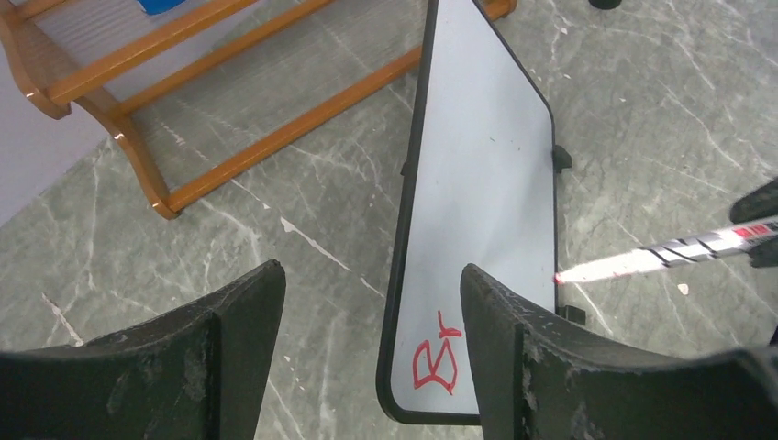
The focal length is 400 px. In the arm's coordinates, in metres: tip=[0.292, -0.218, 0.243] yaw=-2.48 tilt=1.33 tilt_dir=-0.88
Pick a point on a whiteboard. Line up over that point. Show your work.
Whiteboard: pixel (479, 203)
Where the gripper would land: (384, 297)
Offset right in the picture: about 0.056 m
Offset up in the picture: about 0.075 m
Picture right, in the arm's axes = (cos(yaw), sin(yaw)) = (cos(-2.48), sin(-2.48)) = (-0.789, -0.614)
Picture up, in the arm's axes = (-sin(yaw), cos(yaw)) = (0.614, -0.789)
Move = offset right * picture right + offset up * picture up = 0.056 * (-0.789, -0.614) + 0.075 * (0.614, -0.789) = (0.002, -0.094) m
Goal = tip + move = (0.292, -0.218) + (0.002, -0.094) = (0.294, -0.312) m
Length of the move = sqrt(0.002^2 + (-0.094)^2) = 0.094 m
Lined up to begin with (within 0.02 m)? 0.094 >= 0.02, so no
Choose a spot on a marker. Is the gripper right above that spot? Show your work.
Marker: pixel (733, 240)
Where the gripper would land: (384, 297)
Offset right in the picture: about 0.127 m
Offset up in the picture: about 0.005 m
Picture right, in the arm's axes = (cos(yaw), sin(yaw)) = (cos(-2.48), sin(-2.48)) = (-0.789, -0.614)
Picture up, in the arm's axes = (-sin(yaw), cos(yaw)) = (0.614, -0.789)
Move = offset right * picture right + offset up * picture up = 0.127 * (-0.789, -0.614) + 0.005 * (0.614, -0.789) = (-0.097, -0.082) m
Goal = tip + move = (0.292, -0.218) + (-0.097, -0.082) = (0.195, -0.300) m
Length of the move = sqrt((-0.097)^2 + (-0.082)^2) = 0.127 m
Lined up (within 0.02 m)? 0.127 >= 0.02, so no
